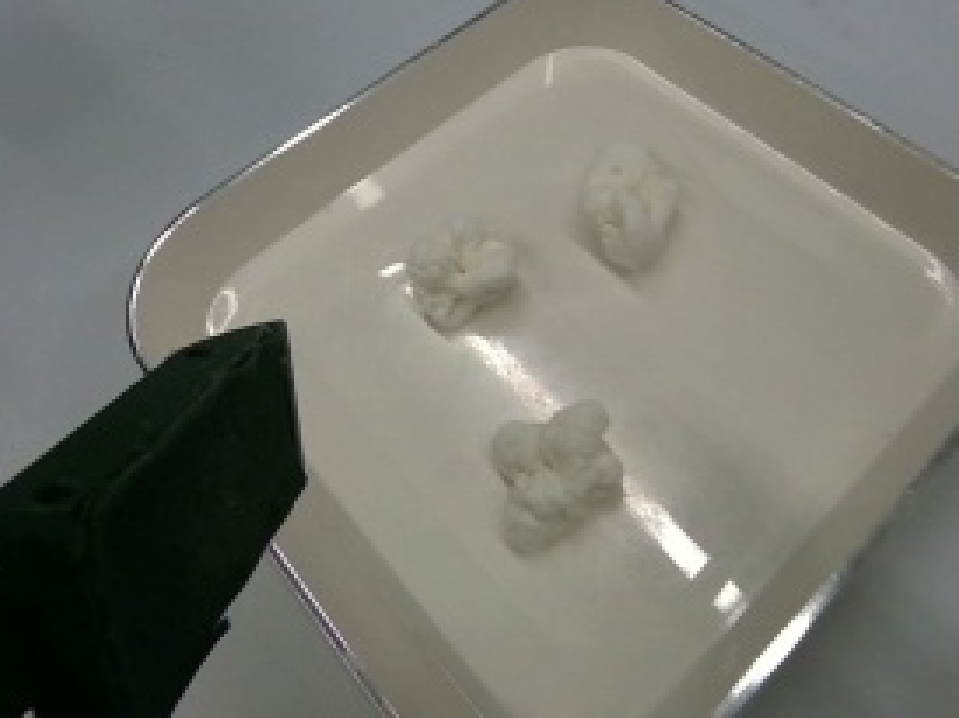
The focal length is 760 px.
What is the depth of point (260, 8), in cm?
23.9
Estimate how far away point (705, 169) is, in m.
0.188
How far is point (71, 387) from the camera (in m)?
0.172
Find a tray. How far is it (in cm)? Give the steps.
Position in the image: (796, 359)
Edge pixels: (291, 574), (916, 149)
Span in the image = √((916 - 291)² + (574 - 149)²) = 756 px
Real span ≈ 15.6 cm
Distance = focal length × real span / span in the image = 760 × 15.6 / 756 = 15.7 cm
